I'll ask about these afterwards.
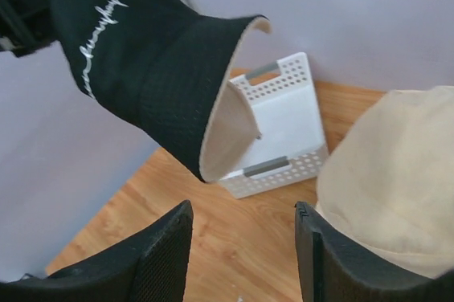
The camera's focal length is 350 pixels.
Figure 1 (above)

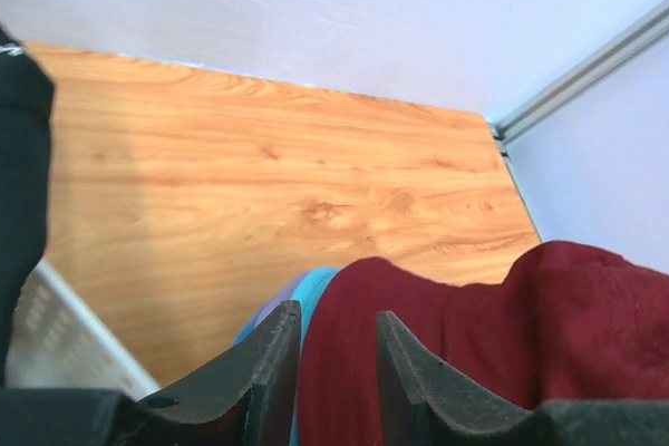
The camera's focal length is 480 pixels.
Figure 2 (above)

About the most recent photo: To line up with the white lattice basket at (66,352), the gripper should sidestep left.
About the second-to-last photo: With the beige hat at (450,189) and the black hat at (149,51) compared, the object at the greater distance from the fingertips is the beige hat.
